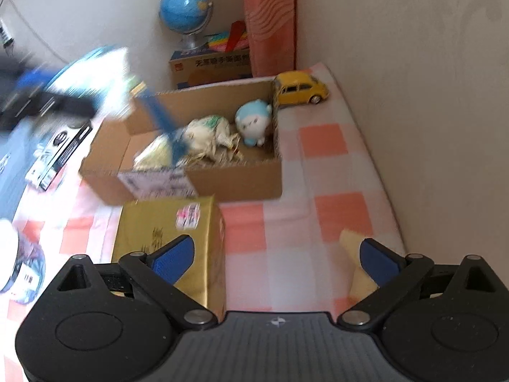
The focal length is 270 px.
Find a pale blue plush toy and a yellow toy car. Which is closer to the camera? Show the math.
Pale blue plush toy: at (254, 116), depth: about 30.5 cm
Yellow toy car: at (296, 87), depth: about 36.9 cm
Comparison: 30.5 < 36.9
Closer to the camera: pale blue plush toy
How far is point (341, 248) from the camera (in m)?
0.251
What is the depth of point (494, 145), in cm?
12.2
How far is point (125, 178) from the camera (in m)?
0.242
